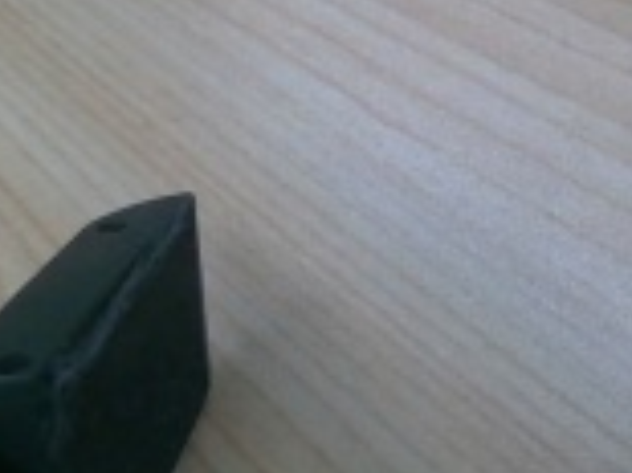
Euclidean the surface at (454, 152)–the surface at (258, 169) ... 2.6 cm
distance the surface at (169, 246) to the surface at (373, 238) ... 3.5 cm
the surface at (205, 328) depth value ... 10.4 cm
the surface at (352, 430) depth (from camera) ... 10.2 cm
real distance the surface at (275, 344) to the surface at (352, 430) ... 1.4 cm
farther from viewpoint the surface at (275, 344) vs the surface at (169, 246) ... the surface at (275, 344)
